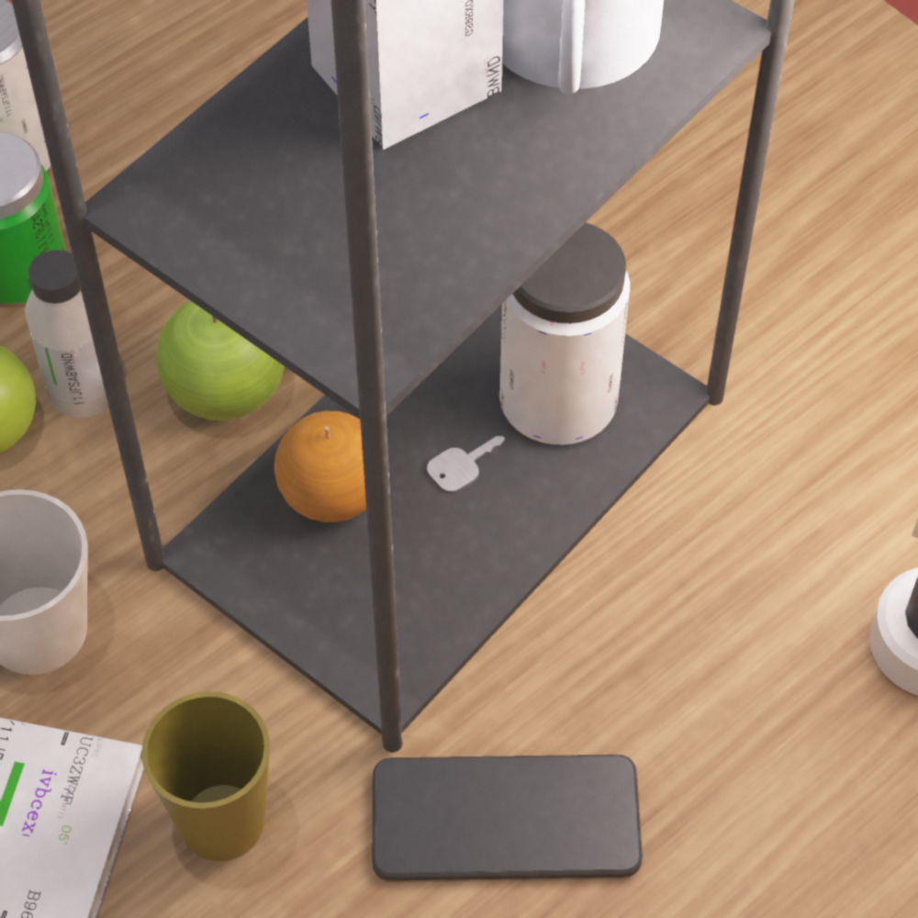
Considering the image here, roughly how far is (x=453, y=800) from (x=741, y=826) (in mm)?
160

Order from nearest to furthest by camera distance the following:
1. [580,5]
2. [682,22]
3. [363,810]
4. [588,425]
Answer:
[580,5], [682,22], [363,810], [588,425]

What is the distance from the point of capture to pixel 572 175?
1027 mm

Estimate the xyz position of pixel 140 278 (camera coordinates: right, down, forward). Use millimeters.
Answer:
(-207, -118, 1405)

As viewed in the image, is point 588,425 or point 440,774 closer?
point 440,774

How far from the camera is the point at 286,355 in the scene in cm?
96.9

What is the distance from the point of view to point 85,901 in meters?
1.151

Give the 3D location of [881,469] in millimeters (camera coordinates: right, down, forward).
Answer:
(259, 6, 1323)

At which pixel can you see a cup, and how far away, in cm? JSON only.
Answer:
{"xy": [209, 768], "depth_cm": 118.8}

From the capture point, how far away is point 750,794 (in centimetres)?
120.4

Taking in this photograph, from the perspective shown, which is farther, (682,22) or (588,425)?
(588,425)

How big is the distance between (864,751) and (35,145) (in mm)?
663

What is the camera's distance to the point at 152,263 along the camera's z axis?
3.273 ft

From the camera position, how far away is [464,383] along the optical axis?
4.426 feet

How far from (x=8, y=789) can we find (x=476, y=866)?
0.856ft

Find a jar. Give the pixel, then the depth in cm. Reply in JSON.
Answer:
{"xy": [566, 341], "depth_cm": 122.8}

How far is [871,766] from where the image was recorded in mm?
1213

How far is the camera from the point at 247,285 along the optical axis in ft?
3.250

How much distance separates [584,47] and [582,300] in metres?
0.209
